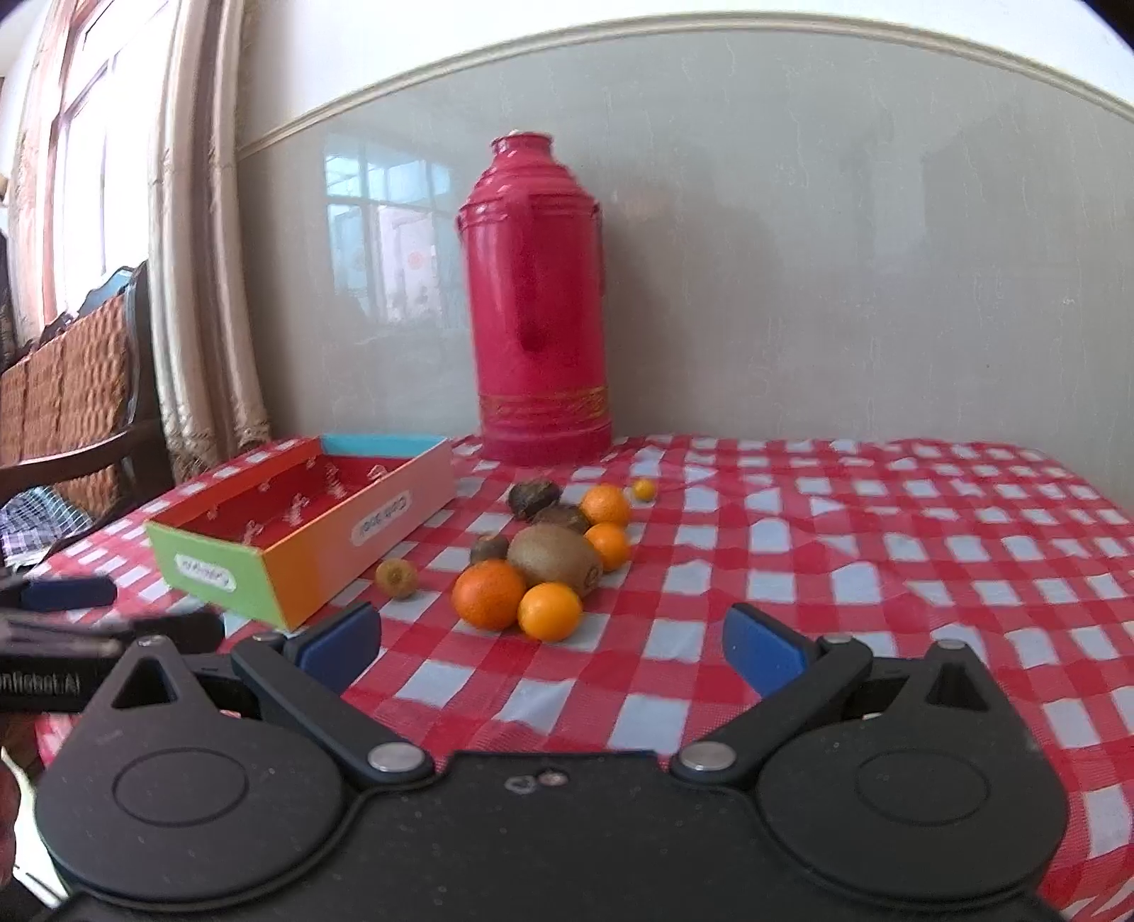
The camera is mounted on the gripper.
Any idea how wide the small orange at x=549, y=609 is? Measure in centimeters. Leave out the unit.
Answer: 3.3
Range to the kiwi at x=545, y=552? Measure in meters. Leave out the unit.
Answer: 0.301
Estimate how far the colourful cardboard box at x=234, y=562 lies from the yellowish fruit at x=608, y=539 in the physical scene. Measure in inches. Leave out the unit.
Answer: 9.5
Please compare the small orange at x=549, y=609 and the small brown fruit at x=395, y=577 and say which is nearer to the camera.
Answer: small orange
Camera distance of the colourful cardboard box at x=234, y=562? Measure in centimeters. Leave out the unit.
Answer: 28.5
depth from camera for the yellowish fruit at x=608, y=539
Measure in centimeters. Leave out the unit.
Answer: 33.7
